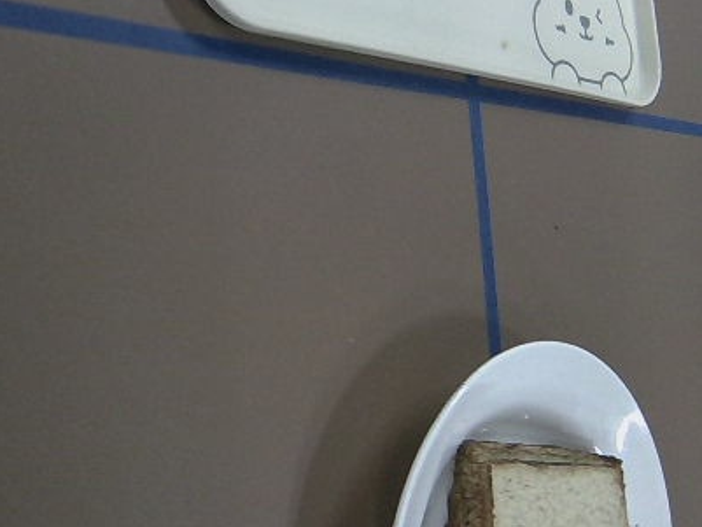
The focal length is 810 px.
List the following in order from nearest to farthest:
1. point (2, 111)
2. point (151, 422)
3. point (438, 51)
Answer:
1. point (2, 111)
2. point (151, 422)
3. point (438, 51)

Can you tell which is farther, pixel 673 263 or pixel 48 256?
pixel 673 263

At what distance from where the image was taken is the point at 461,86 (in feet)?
1.426

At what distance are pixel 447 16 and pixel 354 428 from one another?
0.713ft

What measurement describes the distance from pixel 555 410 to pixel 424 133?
0.507 ft

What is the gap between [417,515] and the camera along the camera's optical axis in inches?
13.44

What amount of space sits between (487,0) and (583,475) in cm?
25.3

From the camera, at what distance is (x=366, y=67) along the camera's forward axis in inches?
15.15

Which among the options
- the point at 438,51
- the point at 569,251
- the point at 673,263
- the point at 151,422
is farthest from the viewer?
the point at 673,263

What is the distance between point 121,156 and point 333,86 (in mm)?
116

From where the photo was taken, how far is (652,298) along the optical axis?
0.559 m

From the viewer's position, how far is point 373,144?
0.383 m

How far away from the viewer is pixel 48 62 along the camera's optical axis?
0.272 metres

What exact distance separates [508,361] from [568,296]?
12.3cm

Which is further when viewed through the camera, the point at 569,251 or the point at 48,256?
the point at 569,251

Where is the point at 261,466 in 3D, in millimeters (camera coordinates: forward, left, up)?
(323, 35, -80)

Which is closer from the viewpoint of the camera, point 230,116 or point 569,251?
point 230,116

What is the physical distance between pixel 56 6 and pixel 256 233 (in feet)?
0.380

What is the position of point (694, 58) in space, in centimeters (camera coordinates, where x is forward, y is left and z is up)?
(64.2, -26.1, 15.7)

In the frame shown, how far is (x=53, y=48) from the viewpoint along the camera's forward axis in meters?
0.274

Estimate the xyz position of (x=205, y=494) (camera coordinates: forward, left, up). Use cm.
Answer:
(30.4, 5.4, -8.6)

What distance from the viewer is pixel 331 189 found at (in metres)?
0.362

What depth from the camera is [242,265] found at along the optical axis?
32.4cm
